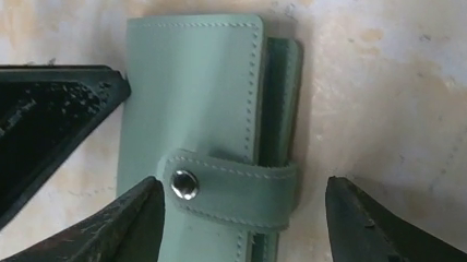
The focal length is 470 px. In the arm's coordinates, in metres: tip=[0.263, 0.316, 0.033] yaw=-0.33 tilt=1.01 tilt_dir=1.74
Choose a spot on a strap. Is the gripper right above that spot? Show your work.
Strap: at (244, 194)
Where the gripper would land: (247, 185)
Error right in the image: about -0.001 m
Error up in the image: about -0.003 m
Image right, in the arm's axes = (cos(yaw), sin(yaw)) = (cos(-0.33), sin(-0.33)) = (0.946, -0.324)
Image up, in the arm's axes = (-sin(yaw), cos(yaw)) = (0.324, 0.946)
Move = error right * image right + error up * image up = -0.001 * (0.946, -0.324) + (-0.003) * (0.324, 0.946) = (-0.002, -0.003) m
Goal = tip + move = (0.263, 0.316) + (-0.002, -0.003) = (0.261, 0.313) m
Distance to move = sqrt((-0.002)^2 + (-0.003)^2) = 0.004 m
Lined up (within 0.02 m)? 0.004 < 0.02, so yes
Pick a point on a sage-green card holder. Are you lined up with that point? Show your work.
Sage-green card holder: at (213, 73)
Where the gripper would land: (247, 185)
Error right in the image: about -0.019 m
Error up in the image: about 0.036 m
Image right, in the arm's axes = (cos(yaw), sin(yaw)) = (cos(-0.33), sin(-0.33)) = (0.946, -0.324)
Image up, in the arm's axes = (-sin(yaw), cos(yaw)) = (0.324, 0.946)
Move = error right * image right + error up * image up = -0.019 * (0.946, -0.324) + 0.036 * (0.324, 0.946) = (-0.006, 0.040) m
Goal = tip + move = (0.263, 0.316) + (-0.006, 0.040) = (0.257, 0.356) m
Distance to move = sqrt((-0.006)^2 + 0.040^2) = 0.040 m
Lined up (within 0.02 m)? 0.040 >= 0.02, so no
